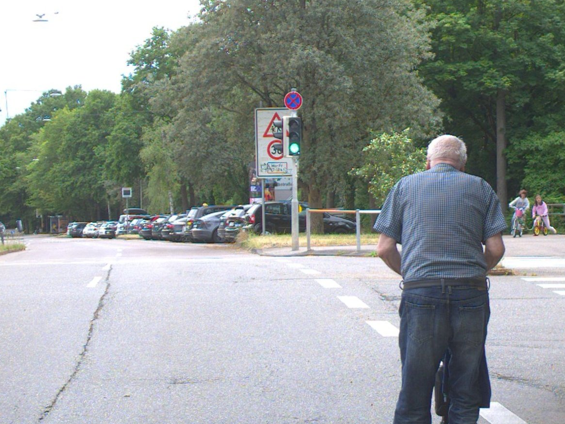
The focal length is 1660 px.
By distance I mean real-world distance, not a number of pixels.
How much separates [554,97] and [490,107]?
430cm

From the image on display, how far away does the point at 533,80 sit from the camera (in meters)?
55.3

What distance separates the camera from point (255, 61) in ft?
153

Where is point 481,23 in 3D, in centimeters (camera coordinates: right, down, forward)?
(654, -616, 5463)

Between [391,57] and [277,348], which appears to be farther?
[391,57]

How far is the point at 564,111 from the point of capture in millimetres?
56426

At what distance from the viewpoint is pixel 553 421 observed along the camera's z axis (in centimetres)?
1128

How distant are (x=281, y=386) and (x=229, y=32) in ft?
116

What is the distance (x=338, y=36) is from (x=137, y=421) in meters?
35.2

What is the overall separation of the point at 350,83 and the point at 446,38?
1119 cm

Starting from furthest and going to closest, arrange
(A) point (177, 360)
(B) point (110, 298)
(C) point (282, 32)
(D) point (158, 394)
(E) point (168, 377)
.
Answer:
(C) point (282, 32) > (B) point (110, 298) > (A) point (177, 360) > (E) point (168, 377) > (D) point (158, 394)

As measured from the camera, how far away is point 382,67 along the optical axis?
46.4 m

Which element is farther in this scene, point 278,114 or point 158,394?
point 278,114

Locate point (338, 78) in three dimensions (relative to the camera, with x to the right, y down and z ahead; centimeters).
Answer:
(151, -360, 4515)

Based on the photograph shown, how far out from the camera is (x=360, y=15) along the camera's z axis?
4578 cm

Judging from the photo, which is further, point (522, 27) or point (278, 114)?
point (522, 27)

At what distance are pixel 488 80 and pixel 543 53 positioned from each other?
212 centimetres

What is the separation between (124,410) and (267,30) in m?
35.9

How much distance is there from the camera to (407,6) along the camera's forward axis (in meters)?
46.5

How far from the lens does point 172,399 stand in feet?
39.6

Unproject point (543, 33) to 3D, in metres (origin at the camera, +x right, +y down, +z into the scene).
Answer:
(8.72, -5.92, 55.42)

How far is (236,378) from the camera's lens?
44.4 feet

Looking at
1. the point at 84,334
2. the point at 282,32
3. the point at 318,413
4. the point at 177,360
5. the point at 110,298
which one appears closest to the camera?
the point at 318,413
